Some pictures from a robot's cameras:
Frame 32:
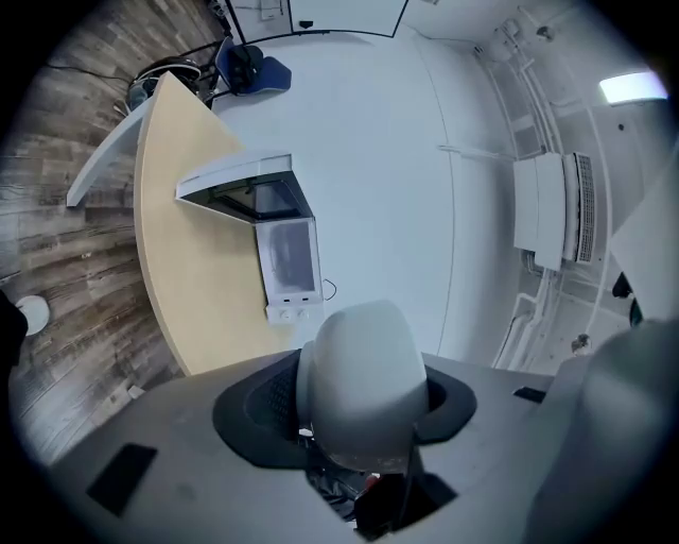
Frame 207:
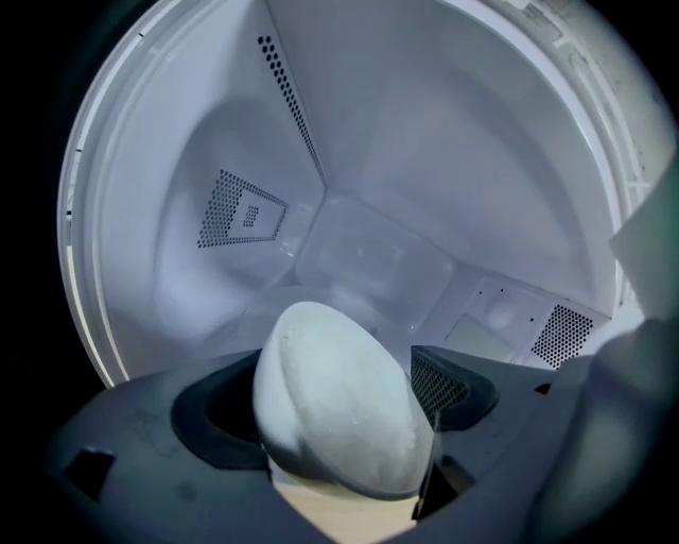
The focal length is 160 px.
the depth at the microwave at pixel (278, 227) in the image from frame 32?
562 mm
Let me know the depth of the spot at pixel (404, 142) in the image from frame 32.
973 mm
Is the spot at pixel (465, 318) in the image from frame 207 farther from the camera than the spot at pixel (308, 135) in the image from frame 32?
no
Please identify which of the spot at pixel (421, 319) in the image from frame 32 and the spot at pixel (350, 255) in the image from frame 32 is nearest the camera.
the spot at pixel (350, 255) in the image from frame 32
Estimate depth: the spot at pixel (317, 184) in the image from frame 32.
1012 mm
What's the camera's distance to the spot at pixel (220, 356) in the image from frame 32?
304 mm
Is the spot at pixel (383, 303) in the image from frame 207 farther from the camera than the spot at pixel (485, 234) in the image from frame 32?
no
